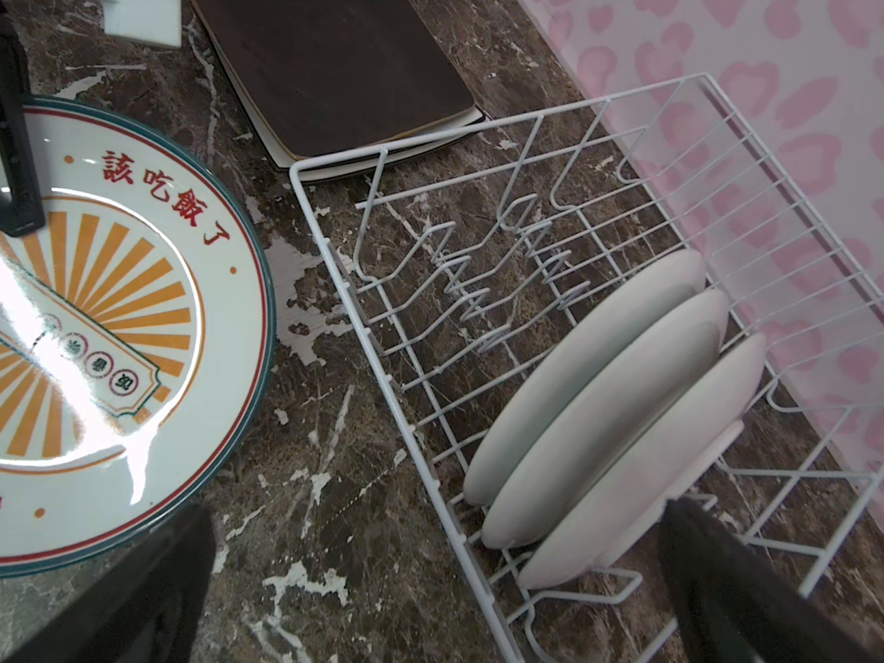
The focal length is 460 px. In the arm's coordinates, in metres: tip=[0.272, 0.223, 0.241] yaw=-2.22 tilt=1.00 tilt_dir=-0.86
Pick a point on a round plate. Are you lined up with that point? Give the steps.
Round plate: pixel (668, 281)
Going straight down, the gripper lands at: (310, 531)
Gap right in the image ≈ 0.140 m
Gap up in the image ≈ 0.099 m
Image right, in the arm's axes = (cos(yaw), sin(yaw)) = (cos(-2.22), sin(-2.22)) = (-0.605, -0.797)
Image up, in the arm's axes = (-sin(yaw), cos(yaw)) = (0.797, -0.605)
Move = gap right × image right + gap up × image up = 0.140 × (-0.605, -0.797) + 0.099 × (0.797, -0.605) = (-0.006, -0.171) m
New position = tip + move = (0.272, 0.223) + (-0.006, -0.171) = (0.266, 0.052) m
Distance to move = √((-0.006)² + (-0.171)²) = 0.171 m
Lined up (within 0.02 m)? 0.171 ≥ 0.02, so no
